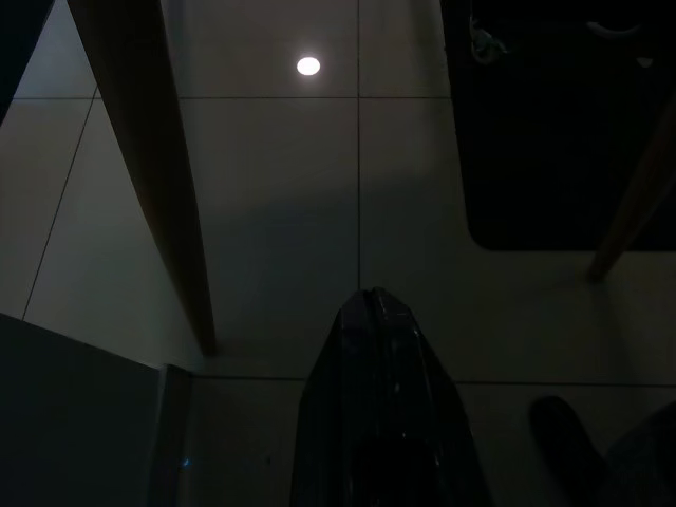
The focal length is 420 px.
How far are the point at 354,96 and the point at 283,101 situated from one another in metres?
0.153

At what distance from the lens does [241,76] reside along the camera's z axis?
3.051ft

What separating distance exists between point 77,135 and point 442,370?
1019 mm

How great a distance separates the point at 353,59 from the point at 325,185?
32.9 centimetres

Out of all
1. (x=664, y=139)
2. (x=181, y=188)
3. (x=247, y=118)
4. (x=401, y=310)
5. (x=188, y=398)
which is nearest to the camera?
(x=401, y=310)

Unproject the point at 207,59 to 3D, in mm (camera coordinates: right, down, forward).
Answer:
(-299, -446, 948)

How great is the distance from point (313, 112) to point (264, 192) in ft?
0.700

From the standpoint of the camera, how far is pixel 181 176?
0.365 meters

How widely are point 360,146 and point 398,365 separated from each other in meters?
0.827

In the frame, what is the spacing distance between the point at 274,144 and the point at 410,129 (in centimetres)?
28.4

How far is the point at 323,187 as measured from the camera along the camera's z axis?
0.832 meters

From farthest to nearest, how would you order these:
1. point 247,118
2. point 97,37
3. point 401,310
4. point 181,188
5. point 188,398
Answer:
point 247,118 > point 188,398 > point 181,188 > point 97,37 > point 401,310

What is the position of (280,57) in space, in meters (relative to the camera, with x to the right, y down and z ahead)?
(-0.133, -0.450, 0.950)

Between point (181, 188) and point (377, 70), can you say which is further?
point (377, 70)

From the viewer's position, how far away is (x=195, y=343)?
706 millimetres

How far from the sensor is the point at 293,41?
96.7cm

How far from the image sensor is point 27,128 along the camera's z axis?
34.92 inches

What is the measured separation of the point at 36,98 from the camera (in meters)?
0.915

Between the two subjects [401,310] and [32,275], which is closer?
[401,310]

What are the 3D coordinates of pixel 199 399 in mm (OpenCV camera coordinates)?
(-225, 231, 673)

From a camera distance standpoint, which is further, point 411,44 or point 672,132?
point 411,44

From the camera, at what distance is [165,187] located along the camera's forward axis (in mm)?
362

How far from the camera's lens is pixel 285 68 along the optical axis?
93.8cm
